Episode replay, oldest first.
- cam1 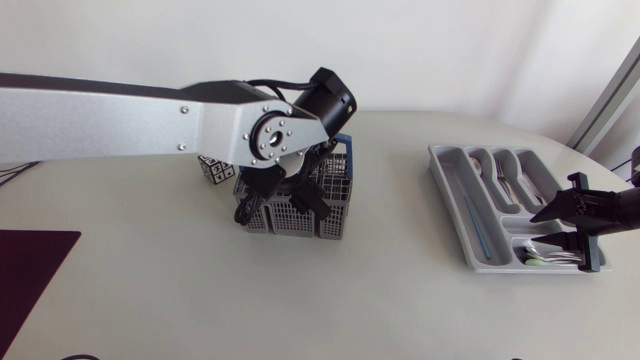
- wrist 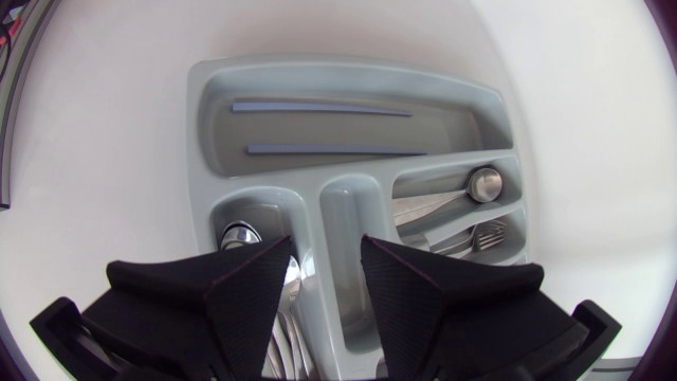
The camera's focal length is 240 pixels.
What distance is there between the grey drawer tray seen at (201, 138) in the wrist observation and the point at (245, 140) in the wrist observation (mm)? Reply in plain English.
41 mm
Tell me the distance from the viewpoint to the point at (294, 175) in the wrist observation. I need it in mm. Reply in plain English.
The camera is 139 mm from the point at (294, 175) in the wrist observation.
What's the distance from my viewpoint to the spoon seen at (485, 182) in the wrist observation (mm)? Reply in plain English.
Roughly 254 mm.
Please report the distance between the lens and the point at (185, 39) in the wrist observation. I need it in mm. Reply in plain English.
Maybe 158 mm.
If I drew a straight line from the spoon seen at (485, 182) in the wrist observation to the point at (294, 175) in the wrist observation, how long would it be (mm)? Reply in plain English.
approx 242 mm
